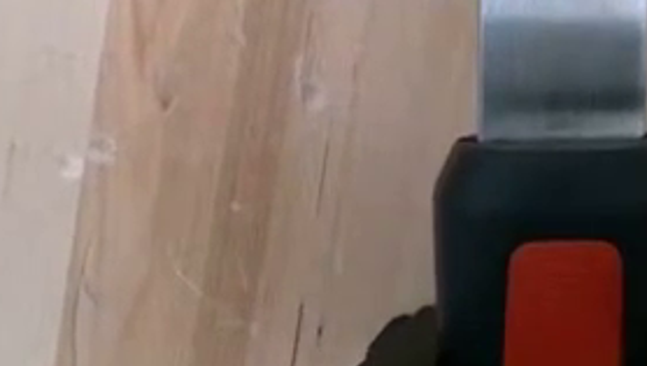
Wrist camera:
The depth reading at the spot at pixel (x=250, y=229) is 109 mm.
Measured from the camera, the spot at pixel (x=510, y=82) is 77 mm away.
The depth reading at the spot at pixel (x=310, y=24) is 102 mm.
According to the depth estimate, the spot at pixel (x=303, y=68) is 103 mm from the camera.
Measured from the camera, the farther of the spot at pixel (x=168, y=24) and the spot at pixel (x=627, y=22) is the spot at pixel (x=168, y=24).
